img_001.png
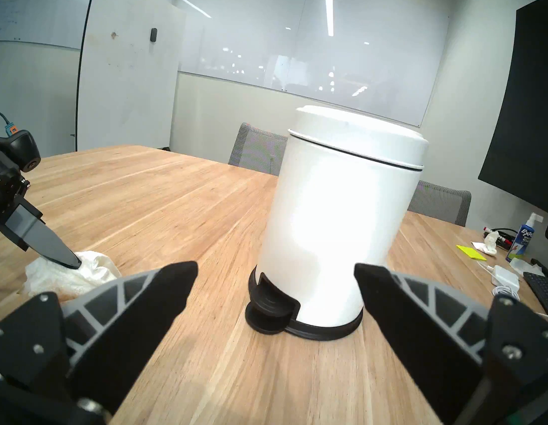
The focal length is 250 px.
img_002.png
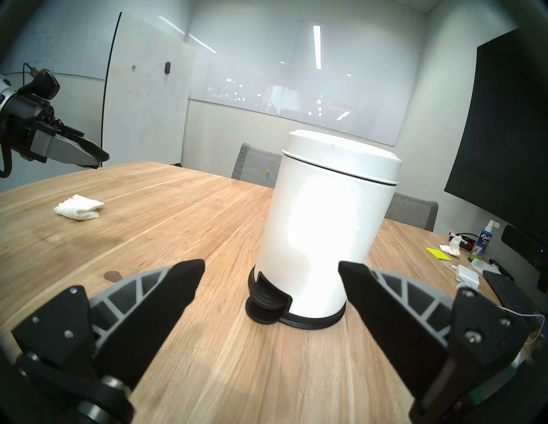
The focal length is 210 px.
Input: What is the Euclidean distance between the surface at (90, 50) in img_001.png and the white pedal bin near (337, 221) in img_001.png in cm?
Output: Roughly 221.9 centimeters in a straight line.
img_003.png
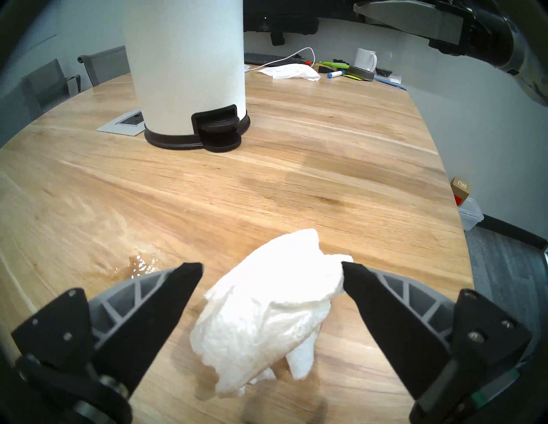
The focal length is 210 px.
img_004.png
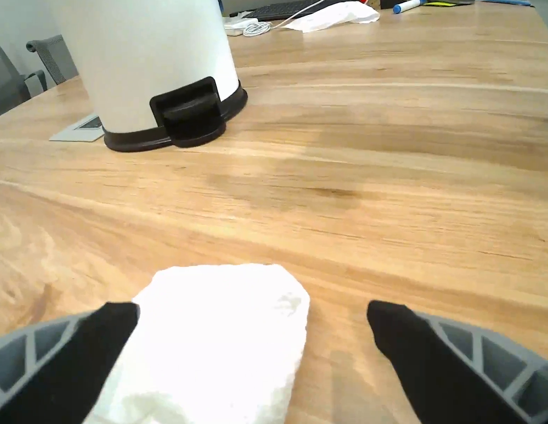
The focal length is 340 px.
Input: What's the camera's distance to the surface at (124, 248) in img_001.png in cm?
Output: The camera is 38.3 centimeters from the surface at (124, 248) in img_001.png.
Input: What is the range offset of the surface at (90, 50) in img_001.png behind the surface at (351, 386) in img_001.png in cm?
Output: My estimate is 121.6 centimeters.
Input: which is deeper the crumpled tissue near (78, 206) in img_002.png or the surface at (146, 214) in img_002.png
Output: The surface at (146, 214) in img_002.png is more distant.
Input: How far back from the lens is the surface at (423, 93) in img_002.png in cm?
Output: Depth: 185.8 centimeters.
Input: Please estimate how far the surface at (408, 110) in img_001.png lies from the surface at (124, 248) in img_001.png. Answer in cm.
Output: Looks like 275.2 centimeters.
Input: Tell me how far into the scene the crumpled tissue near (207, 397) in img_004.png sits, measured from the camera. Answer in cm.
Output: Looks like 10.1 centimeters.
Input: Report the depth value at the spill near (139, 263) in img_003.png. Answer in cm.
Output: About 16.4 centimeters from the camera.
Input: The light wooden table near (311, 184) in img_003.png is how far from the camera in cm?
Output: The depth is 24.8 centimeters.
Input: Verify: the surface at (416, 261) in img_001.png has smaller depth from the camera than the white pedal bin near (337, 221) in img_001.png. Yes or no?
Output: no
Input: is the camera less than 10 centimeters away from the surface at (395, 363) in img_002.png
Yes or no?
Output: yes
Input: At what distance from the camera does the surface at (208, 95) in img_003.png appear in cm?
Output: Somewhere near 25.9 centimeters.
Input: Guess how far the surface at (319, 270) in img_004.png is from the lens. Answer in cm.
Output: Its depth is about 17.5 centimeters.
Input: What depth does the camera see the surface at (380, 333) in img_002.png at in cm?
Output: 7.3 centimeters from the camera.
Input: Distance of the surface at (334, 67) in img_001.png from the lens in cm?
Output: It's about 234.6 centimeters away.
